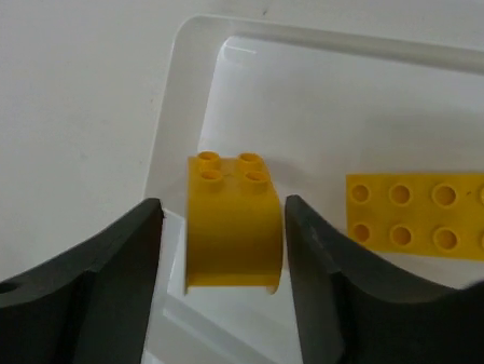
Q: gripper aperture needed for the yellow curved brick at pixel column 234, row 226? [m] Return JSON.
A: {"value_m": 0.031}
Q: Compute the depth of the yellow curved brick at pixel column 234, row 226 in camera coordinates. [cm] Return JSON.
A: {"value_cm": 13.8}
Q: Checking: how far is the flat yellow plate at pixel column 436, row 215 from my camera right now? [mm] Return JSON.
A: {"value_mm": 158}
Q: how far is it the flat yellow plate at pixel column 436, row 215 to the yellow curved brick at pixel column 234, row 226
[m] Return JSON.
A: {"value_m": 0.078}
